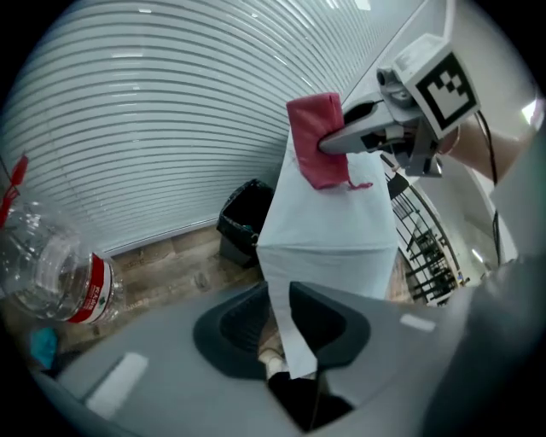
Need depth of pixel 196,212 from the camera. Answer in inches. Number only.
20.1
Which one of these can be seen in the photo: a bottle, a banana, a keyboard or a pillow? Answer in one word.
Bottle
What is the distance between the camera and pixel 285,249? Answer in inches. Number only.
4.4
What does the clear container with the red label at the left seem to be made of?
Clear plastic
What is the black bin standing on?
The wood-look floor
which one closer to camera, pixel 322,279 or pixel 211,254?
pixel 322,279
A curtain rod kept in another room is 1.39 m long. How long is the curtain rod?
1.39 m
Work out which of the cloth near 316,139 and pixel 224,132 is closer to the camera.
cloth near 316,139
